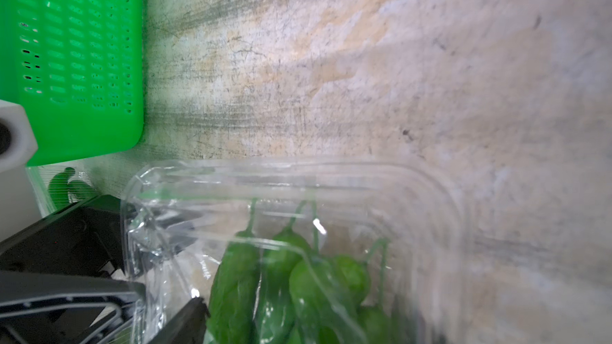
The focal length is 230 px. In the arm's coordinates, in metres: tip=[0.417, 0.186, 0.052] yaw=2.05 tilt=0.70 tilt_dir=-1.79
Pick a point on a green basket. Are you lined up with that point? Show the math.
Green basket: at (56, 34)
Going straight down, the gripper lands at: (340, 275)
Gap right in the picture ≈ -0.175 m
Gap up in the picture ≈ 0.140 m
Picture right, in the arm's axes = (cos(yaw), sin(yaw)) = (cos(2.05), sin(2.05)) = (-0.461, 0.887)
Picture up, in the arm's axes = (-sin(yaw), cos(yaw)) = (-0.887, -0.461)
Move = gap right × picture right + gap up × picture up = -0.175 × (-0.461, 0.887) + 0.140 × (-0.887, -0.461) = (-0.044, -0.220) m
New position = tip + move = (0.417, 0.186) + (-0.044, -0.220) = (0.373, -0.034) m
Length of the move = √((-0.044)² + (-0.220)²) = 0.224 m
Lined up (within 0.02 m)? 0.224 ≥ 0.02, so no
